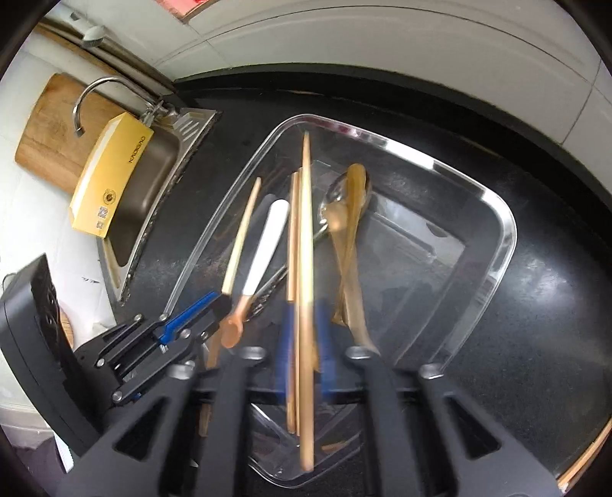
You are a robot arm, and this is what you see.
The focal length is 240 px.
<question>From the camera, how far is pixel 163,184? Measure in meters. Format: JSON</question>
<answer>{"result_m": 0.320}</answer>
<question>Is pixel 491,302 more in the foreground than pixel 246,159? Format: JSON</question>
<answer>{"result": true}</answer>
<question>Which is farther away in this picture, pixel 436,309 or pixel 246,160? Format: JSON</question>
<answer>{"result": "pixel 246,160"}</answer>
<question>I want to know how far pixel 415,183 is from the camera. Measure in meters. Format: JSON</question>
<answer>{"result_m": 0.148}</answer>
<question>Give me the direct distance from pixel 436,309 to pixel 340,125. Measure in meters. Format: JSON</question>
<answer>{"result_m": 0.156}</answer>
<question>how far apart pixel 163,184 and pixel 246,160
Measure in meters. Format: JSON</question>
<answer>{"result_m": 0.171}</answer>
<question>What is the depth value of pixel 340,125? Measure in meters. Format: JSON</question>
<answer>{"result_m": 0.162}</answer>
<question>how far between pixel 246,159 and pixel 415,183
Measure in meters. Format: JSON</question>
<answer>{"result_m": 0.197}</answer>
